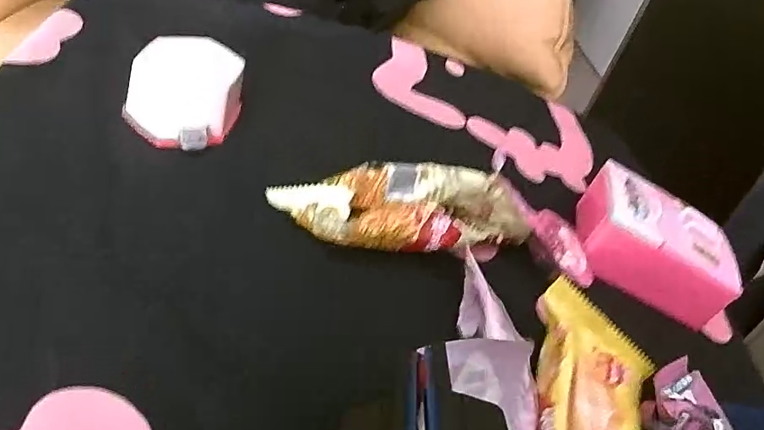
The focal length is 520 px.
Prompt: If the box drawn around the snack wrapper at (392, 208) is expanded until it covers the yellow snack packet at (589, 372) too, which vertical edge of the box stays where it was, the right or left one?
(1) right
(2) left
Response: (2)

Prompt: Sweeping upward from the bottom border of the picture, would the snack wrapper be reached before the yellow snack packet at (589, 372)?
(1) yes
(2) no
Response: (2)

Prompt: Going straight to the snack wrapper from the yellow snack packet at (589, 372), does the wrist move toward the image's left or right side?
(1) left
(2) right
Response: (1)

